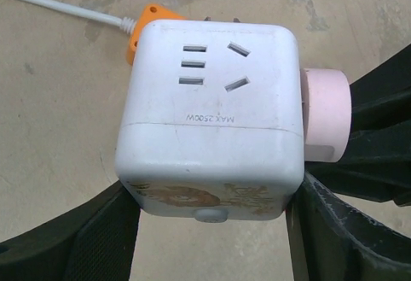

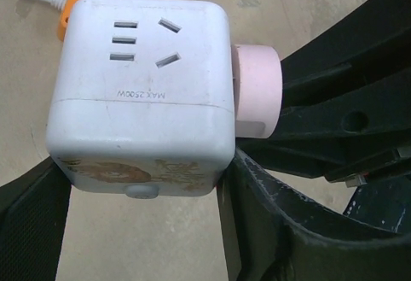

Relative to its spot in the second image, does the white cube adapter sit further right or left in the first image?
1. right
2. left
1

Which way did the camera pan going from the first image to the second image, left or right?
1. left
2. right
2

